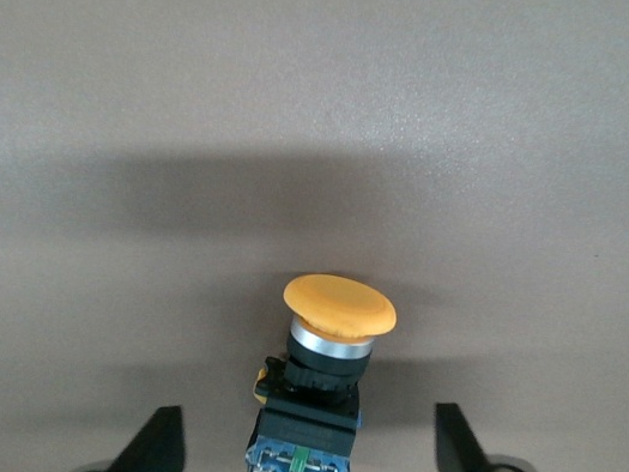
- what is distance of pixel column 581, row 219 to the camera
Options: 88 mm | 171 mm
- 171 mm
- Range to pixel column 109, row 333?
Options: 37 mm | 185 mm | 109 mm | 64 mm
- 185 mm
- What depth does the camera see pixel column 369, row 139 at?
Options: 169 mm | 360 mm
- 169 mm
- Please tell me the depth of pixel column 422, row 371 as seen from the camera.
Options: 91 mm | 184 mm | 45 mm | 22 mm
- 184 mm
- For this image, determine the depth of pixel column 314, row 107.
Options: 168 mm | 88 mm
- 168 mm
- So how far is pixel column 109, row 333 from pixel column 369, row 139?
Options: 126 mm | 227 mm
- 126 mm
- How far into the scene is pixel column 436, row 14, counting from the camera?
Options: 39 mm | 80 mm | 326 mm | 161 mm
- 161 mm
